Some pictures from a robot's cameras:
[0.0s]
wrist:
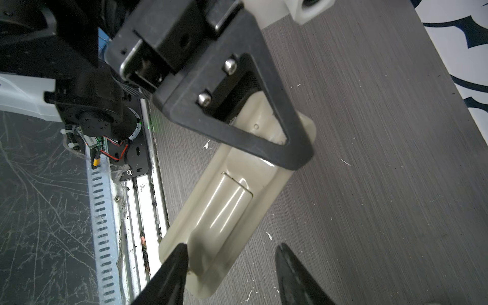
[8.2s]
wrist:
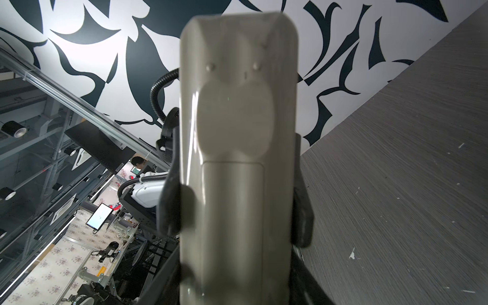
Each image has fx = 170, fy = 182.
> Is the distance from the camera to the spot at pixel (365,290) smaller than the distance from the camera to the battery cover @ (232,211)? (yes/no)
No.
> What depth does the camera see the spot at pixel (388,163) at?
352 mm.
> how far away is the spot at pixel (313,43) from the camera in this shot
488 mm.
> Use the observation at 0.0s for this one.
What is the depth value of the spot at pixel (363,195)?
345 mm.
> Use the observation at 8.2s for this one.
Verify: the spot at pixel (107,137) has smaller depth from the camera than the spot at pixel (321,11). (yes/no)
No.
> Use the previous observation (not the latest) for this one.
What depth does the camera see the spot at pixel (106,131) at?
261 mm.
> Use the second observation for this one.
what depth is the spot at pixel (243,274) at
65 mm.
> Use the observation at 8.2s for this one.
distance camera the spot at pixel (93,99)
583 mm.
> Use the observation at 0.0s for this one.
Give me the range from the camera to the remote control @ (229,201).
103 mm.
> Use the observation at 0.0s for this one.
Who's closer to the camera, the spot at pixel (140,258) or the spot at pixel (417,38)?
The spot at pixel (140,258).
